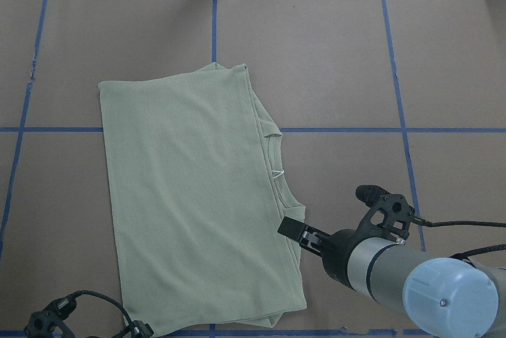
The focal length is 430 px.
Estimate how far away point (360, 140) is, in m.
0.895
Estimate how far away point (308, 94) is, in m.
0.930
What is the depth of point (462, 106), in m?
0.931
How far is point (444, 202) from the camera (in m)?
0.851
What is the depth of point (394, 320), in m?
0.767
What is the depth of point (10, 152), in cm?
87.4
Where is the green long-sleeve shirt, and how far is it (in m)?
(200, 200), 0.832 m
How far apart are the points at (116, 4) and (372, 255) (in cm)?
84.2
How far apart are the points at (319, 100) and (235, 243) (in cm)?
37.0
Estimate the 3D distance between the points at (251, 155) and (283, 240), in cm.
18.2
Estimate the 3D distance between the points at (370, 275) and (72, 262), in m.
0.547
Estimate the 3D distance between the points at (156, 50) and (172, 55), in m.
0.039
